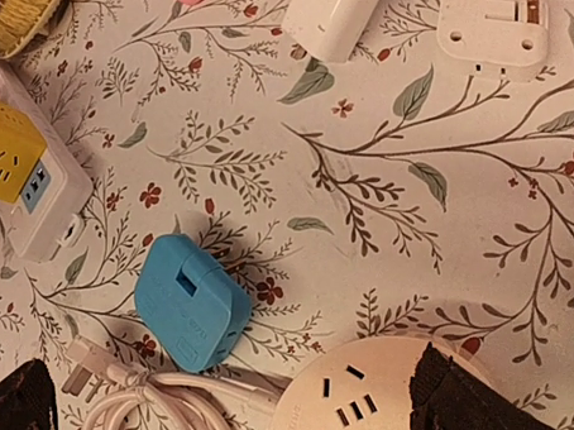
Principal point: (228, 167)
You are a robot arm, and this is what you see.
**Question:** Give the coordinates of the blue square adapter relative to where the fingertips meet when the gripper is closed, in cm, camera axes x right, y down, z forward.
**Answer:** -2.1, 1.3, 11.3

**Question:** Give me the signed offset of the round pink socket from the camera along each of the axes x right, y down, z forward, in cm.
**Answer:** 5.7, 9.8, 13.8

